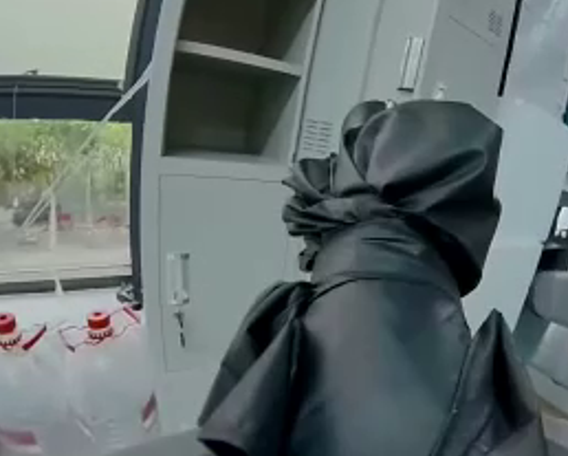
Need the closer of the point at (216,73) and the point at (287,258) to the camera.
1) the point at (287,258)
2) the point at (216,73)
1
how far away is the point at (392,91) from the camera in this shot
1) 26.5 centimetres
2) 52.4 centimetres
2
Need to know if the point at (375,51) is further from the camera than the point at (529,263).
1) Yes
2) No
2
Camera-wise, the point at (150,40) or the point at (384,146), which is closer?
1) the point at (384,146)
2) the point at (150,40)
1
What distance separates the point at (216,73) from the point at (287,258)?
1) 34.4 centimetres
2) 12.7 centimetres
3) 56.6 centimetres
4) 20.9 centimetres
3
